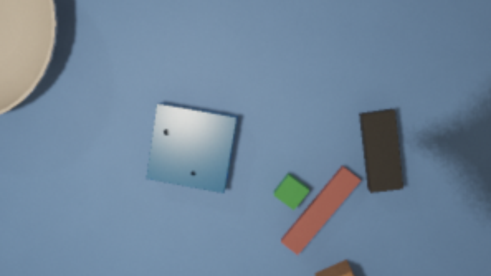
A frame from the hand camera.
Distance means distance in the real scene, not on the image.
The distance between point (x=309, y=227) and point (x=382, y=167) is 93 millimeters.
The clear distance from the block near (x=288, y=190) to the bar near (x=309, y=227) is 12 millimeters.
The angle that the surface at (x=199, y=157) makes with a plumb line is 90 deg.
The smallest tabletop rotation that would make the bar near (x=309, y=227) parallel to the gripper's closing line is 53 deg.
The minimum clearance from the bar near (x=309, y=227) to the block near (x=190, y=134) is 78 millimeters.
